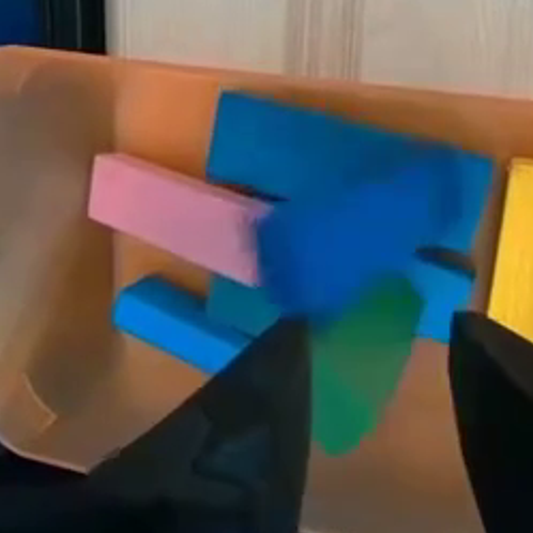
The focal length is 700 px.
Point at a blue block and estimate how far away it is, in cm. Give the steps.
Position in the image: (157, 311)
Edges: (167, 351), (195, 296)
Apparent size = sqrt((195 - 167)**2 + (351 - 296)**2) = 62 px
True size ~ 2.1 cm
Depth = focal length * true size / apparent size = 700 * 2.1 / 62 = 23.7 cm
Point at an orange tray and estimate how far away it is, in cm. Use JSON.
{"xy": [80, 386], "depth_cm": 24.5}
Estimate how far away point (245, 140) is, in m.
0.216
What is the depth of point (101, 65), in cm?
20.3
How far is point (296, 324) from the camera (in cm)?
9.7
